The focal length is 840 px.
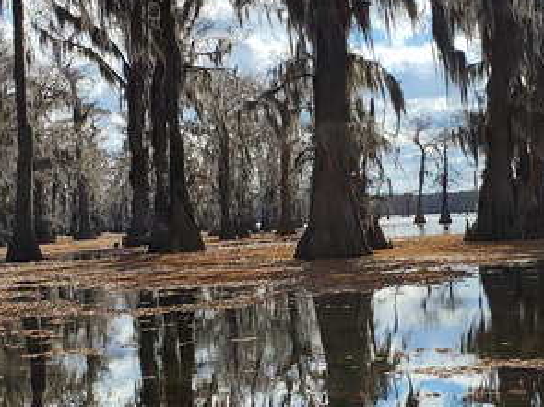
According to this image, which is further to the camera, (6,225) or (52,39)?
(6,225)

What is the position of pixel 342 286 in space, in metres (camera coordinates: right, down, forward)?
(1.01, 1.18, 11.86)

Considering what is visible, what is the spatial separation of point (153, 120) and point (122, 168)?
36.4 m

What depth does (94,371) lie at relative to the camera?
6.38 meters

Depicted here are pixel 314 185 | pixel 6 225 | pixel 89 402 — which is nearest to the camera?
pixel 89 402

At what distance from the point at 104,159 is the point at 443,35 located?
156ft

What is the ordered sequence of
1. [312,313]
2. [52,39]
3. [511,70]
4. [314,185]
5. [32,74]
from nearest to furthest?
[312,313] < [314,185] < [511,70] < [52,39] < [32,74]

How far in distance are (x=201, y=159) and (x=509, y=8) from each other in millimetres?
30731

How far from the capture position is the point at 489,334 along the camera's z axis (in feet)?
22.8

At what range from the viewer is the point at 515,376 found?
517cm

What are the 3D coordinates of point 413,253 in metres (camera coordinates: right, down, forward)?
(3.39, 1.19, 19.66)

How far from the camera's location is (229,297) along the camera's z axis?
11344 millimetres

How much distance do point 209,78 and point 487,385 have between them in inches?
953

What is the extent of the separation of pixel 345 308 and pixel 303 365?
129 inches

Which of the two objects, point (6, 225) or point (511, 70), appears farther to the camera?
point (6, 225)

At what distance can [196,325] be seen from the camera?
341 inches

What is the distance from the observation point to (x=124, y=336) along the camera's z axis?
8.24m

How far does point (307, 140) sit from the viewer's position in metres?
40.9

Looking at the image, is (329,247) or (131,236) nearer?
(329,247)

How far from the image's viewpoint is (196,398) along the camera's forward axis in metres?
5.22

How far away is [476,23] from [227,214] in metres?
22.8

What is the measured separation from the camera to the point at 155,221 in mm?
27946

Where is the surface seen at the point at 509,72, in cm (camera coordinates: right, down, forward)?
(637, -351, 2192)
